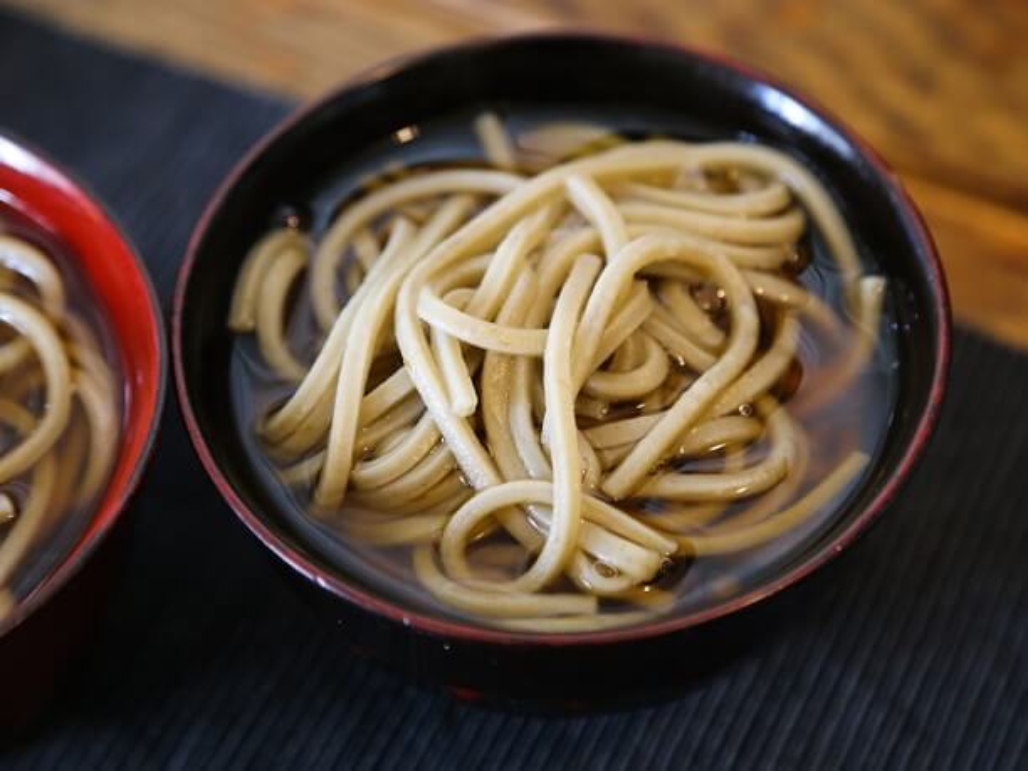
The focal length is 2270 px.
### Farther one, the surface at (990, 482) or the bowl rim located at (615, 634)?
Probably the surface at (990, 482).

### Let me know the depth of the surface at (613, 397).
It's roughly 40.0cm from the lens.

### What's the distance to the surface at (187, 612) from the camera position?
Maybe 41.7cm.

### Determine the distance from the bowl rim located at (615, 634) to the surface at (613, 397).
Roughly 5.7cm in a straight line.

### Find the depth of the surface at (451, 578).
38.5cm from the camera.

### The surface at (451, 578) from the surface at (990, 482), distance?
Just about 11.4cm.

